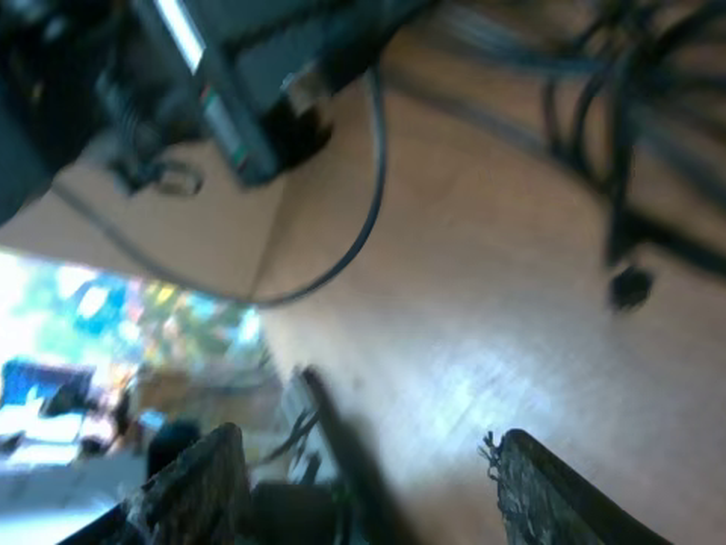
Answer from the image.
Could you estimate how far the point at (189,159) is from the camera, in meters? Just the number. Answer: 0.752
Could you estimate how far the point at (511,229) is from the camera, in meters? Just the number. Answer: 0.321
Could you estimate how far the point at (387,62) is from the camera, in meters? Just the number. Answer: 0.571
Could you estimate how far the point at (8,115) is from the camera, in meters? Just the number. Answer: 0.212
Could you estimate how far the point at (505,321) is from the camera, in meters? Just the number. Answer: 0.305
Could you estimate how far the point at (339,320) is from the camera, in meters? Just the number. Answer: 0.521
